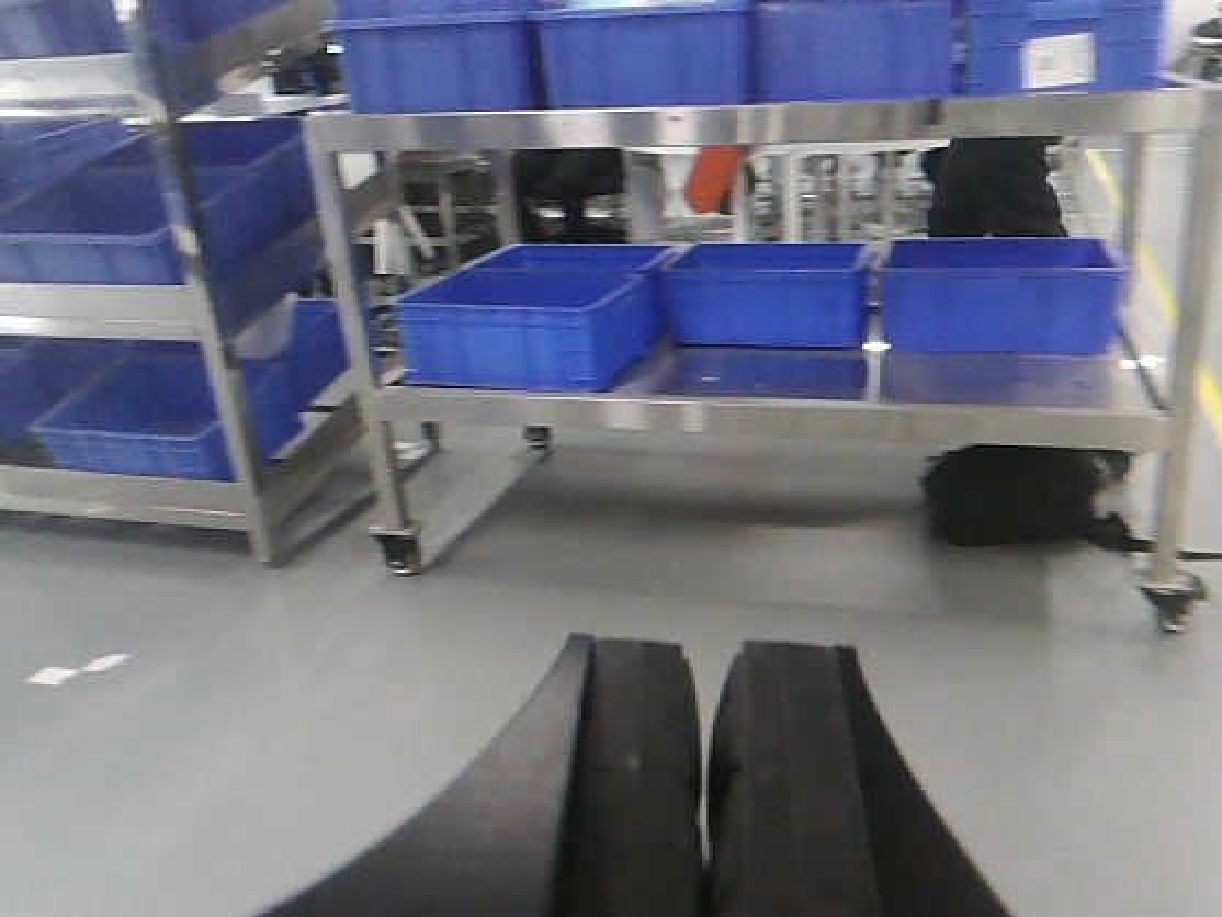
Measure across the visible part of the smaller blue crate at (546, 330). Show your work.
Physical size ≈ 48.0 cm
Endpoints: (399, 325), (651, 334)
Size in pixels = √((651 - 399)² + (334 - 325)²) = 252 px
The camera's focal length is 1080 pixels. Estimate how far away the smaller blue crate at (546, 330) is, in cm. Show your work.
Depth = focal length · physical size / size in pixels = 1080 · 48.0 / 252 = 205.7 cm
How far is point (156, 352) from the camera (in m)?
2.428
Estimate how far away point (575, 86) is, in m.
1.794
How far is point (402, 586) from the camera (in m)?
2.088
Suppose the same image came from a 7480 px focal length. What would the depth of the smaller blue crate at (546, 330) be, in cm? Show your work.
Depth = focal length · physical size / size in pixels = 7480 · 48.0 / 252 = 1424.8 cm
